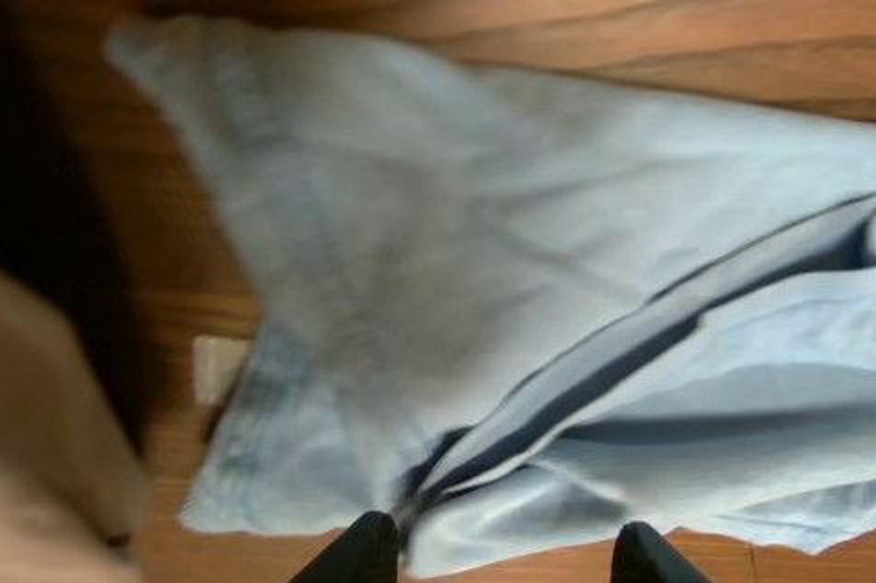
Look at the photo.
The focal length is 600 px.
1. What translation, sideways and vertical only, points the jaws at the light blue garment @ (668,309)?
Right by 48 millimetres, up by 0 millimetres.
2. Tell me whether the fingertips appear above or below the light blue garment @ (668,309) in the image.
Below.
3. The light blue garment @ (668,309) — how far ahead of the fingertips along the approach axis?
Around 92 millimetres.
